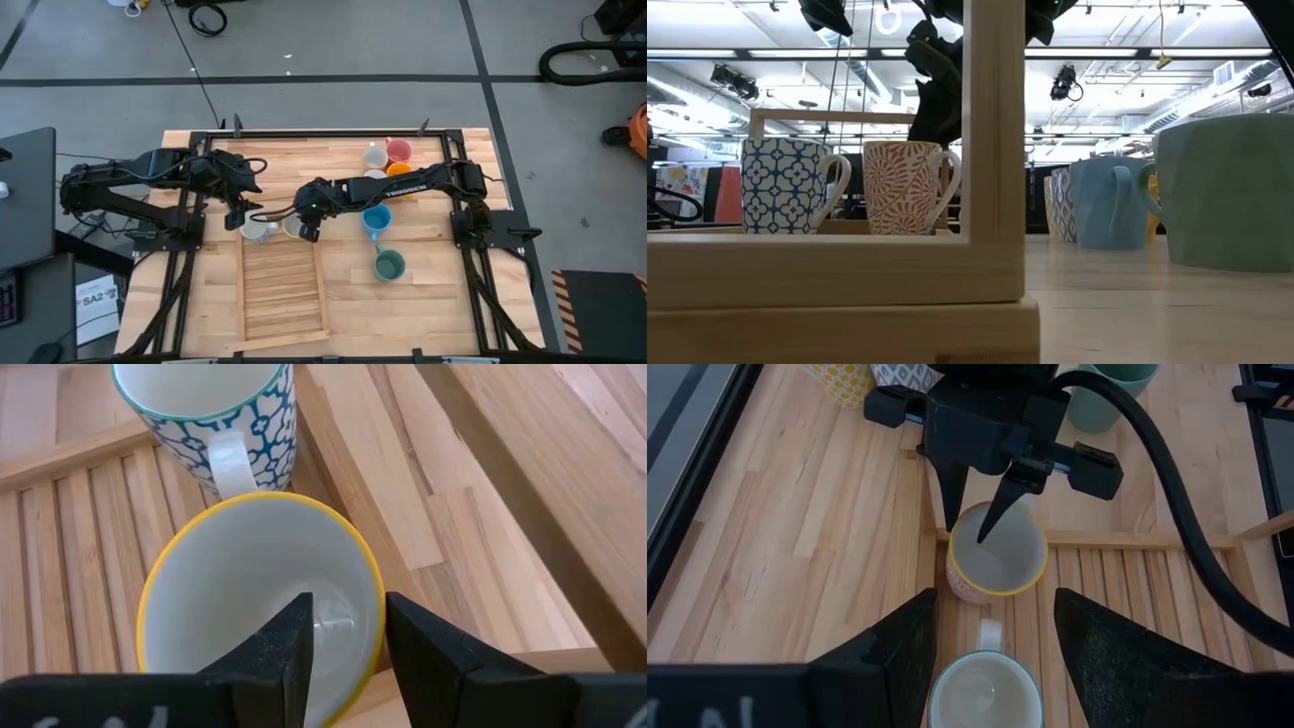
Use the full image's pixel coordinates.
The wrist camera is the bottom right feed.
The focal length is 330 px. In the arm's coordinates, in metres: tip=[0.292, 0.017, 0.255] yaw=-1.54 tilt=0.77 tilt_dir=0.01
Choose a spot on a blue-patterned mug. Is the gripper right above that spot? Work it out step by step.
Blue-patterned mug: pixel (986, 687)
Going straight down, the gripper lands at: (981, 657)
Error right in the picture ≈ 0.004 m
Error up in the picture ≈ -0.022 m
Picture right, in the arm's axes = (cos(yaw), sin(yaw)) = (cos(-1.54), sin(-1.54)) = (0.031, -1.000)
Picture up, in the arm's axes = (-sin(yaw), cos(yaw)) = (1.000, 0.031)
Move = error right * picture right + error up * picture up = 0.004 * (0.031, -1.000) + (-0.022) * (1.000, 0.031) = (-0.022, -0.005) m
New position = tip + move = (0.292, 0.017) + (-0.022, -0.005) = (0.270, 0.012) m
Distance to move = sqrt((-0.022)^2 + (-0.005)^2) = 0.023 m
Lined up (within 0.02 m)? 0.023 >= 0.02, so no
